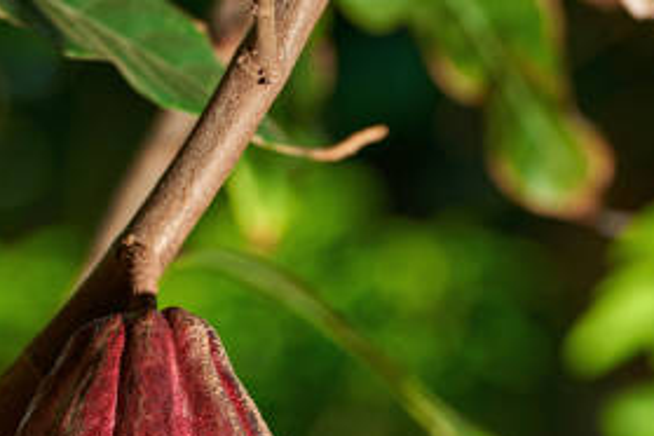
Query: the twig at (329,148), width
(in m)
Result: 0.006 metres
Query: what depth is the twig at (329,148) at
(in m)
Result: 0.949 metres
